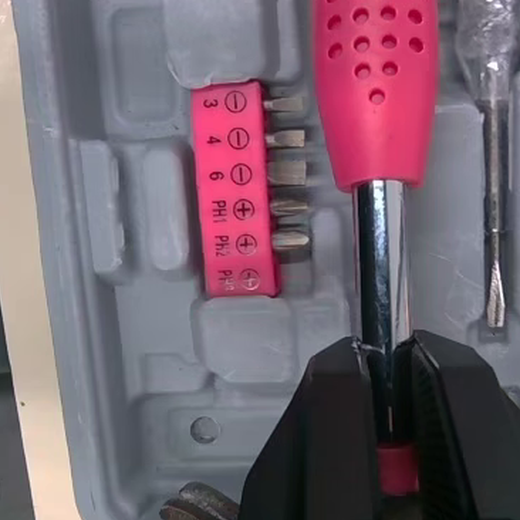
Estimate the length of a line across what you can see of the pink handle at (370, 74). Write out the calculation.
Actual size ≈ 2.1 cm
Endpoints: (316, 74), (436, 74)
Size in the image = 436 − 316 = 120 px
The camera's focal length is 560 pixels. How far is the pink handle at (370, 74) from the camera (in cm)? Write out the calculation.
Depth = focal length × actual size ÷ size in the image = 560 × 2.1 ÷ 120 = 9.8 cm
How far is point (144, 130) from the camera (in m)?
0.133
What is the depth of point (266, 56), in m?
0.120
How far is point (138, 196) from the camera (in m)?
0.130
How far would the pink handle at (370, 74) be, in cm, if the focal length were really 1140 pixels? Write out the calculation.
Depth = focal length × actual size ÷ size in the image = 1140 × 2.1 ÷ 120 = 19.9 cm
